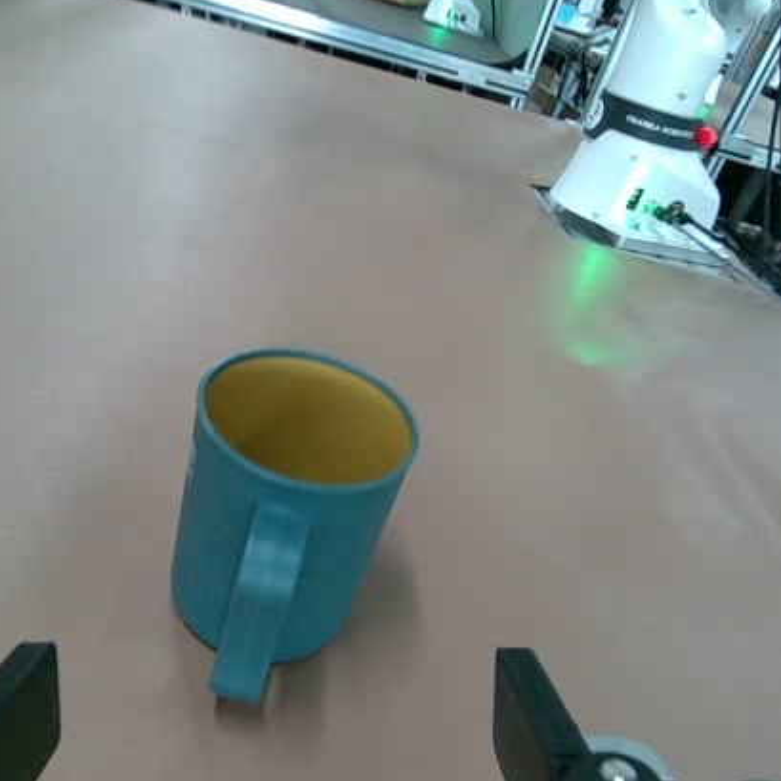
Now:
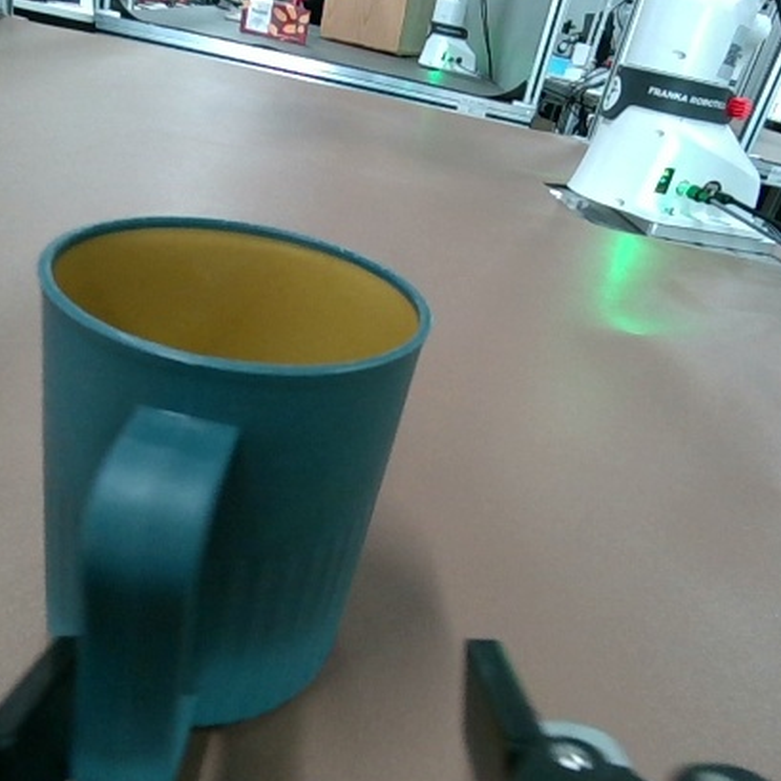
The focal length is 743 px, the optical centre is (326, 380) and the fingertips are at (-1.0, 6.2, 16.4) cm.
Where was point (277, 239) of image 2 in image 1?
[329, 364]
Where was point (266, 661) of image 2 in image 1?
[309, 628]
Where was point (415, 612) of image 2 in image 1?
[398, 594]
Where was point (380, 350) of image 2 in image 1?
[390, 467]
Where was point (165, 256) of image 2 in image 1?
[256, 374]
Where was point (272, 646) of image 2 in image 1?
[312, 620]
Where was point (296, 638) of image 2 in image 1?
[326, 616]
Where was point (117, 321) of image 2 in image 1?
[240, 443]
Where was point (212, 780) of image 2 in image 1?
[276, 691]
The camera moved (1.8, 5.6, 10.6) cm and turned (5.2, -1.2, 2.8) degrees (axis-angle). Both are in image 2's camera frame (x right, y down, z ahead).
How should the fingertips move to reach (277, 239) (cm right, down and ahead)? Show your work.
In image 1: (329, 364)
Lens distortion: small
Without the rotation = (329, 364) rotated by (-5.2, 1.2, -2.8) degrees = (345, 431)
Shift in y = 431 - 239 = 192 px
Pixels from centre = 431 - 380 = 51 px
Depth = (focal length * move down - pixels from centre * move ahead) / shift = (743 * 5.6 - 51 * 10.6) / 192 = (4160.8 - 540.6) / 192 = 3620.2 / 192 = 18.9 cm
Right of the camera = (x - centre x) * depth / focal length = (277 - 326) * 18.9 / 743 = -1.2 cm
Down from the camera = (y - centre y) * depth / focal length = (239 - 380) * 18.9 / 743 = -3.6 cm
Offset = (right, down, depth) - fingertips = (-1.2, -3.6, 18.9) - (-1.0, 6.2, 16.4) = (-0.2, -9.8, 2.5) cm
Would the fingertips close on that exact spot? no
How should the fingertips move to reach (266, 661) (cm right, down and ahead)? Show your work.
In image 1: (309, 628)
Lens distortion: small
Without the rotation = (309, 628) rotated by (-5.2, 1.2, -2.8) degrees = (338, 706)
Shift in x = 338 - 266 = 72 px
Pixels from centre = 338 - 326 = 12 px
Depth = (focal length * move right - pixels from centre * move ahead) / shift = (743 * 1.8 - 12 * 10.6) / 72 = (1337.4 - 127.2) / 72 = 1210.2 / 72 = 16.8 cm
Right of the camera = (x - centre x) * depth / focal length = (266 - 326) * 16.8 / 743 = -1.4 cm
Down from the camera = (y - centre y) * depth / focal length = (661 - 380) * 16.8 / 743 = 6.4 cm
Offset = (right, down, depth) - fingertips = (-1.4, 6.4, 16.8) - (-1.0, 6.2, 16.4) = (-0.4, 0.2, 0.4) cm
Would the fingertips close on that exact spot? yes
